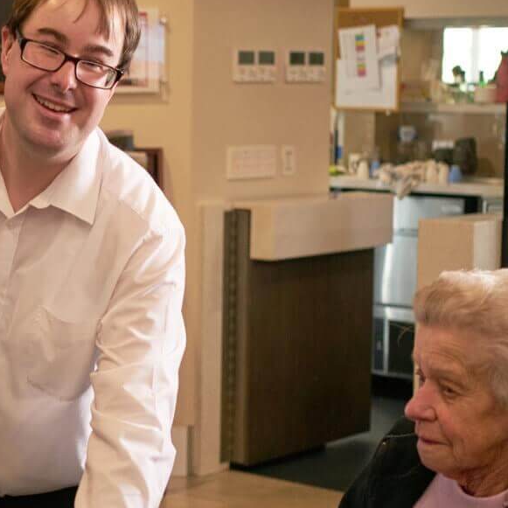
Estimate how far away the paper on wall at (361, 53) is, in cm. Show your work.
Opposite edges: (358, 26), (358, 89)
True size ≈ 35.4 cm
Size in pixels = 89 − 26 = 63 px
Focal length ≈ 1580 px
Distance from the camera = focal length × true size ÷ size in pixels = 1580 × 35.4 ÷ 63 = 887.8 cm
